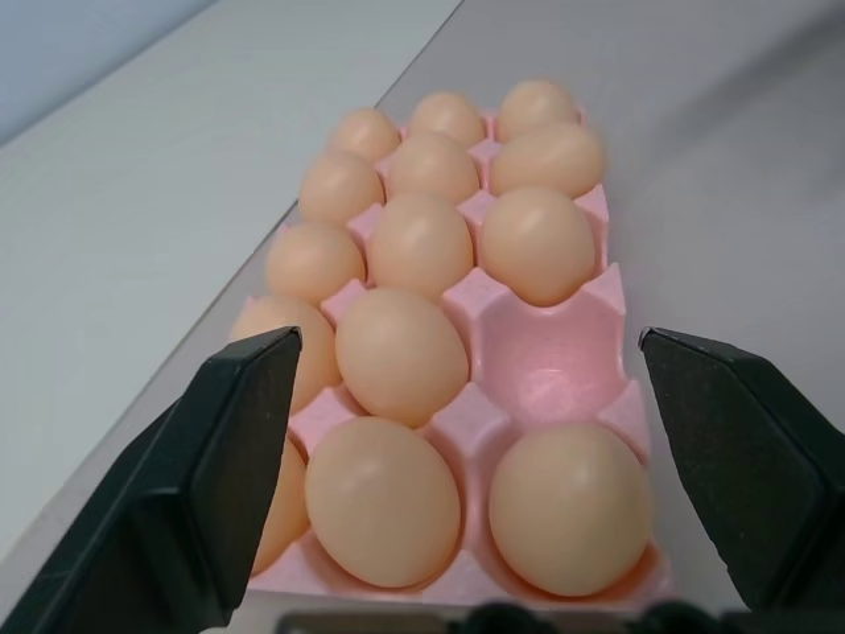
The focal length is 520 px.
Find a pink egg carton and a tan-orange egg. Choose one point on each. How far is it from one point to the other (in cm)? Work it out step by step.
Pink egg carton: pixel (547, 363), depth ≈ 17.0 cm
Tan-orange egg: pixel (403, 363), depth ≈ 14.9 cm
Offset in the image plane ≈ 4.6 cm
Depth offset = 17.0 - 14.9 = 2.1 cm
Distance = √(offset in the image plane² + depth offset²) = √(4.6² + 2.1²) = 5.1 cm
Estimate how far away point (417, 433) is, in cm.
14.1
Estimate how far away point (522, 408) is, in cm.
15.9
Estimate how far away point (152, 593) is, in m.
0.06
